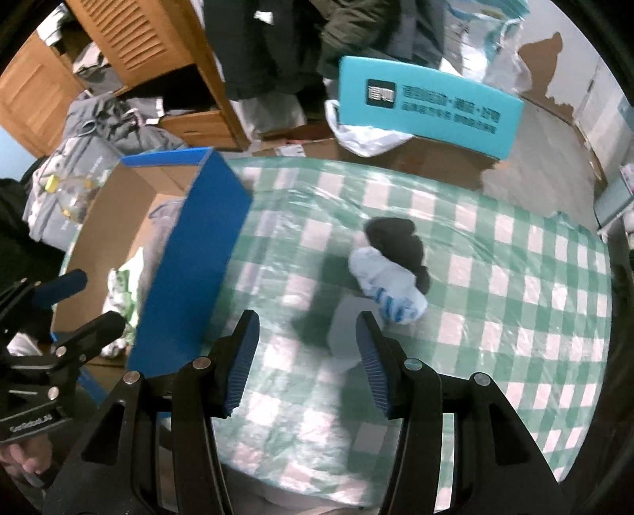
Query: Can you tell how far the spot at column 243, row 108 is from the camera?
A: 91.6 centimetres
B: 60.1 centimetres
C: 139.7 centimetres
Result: B
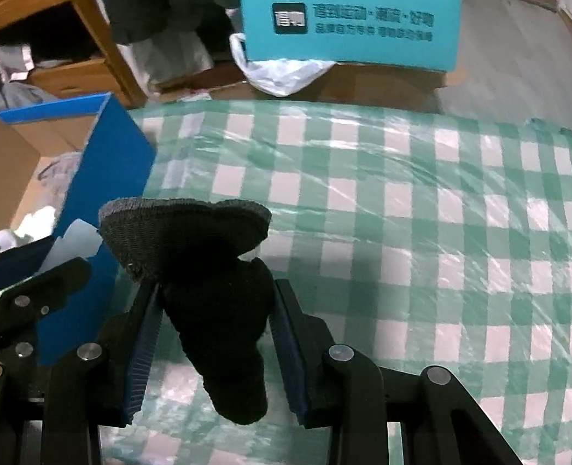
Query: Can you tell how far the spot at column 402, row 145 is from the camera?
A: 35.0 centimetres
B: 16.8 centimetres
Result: A
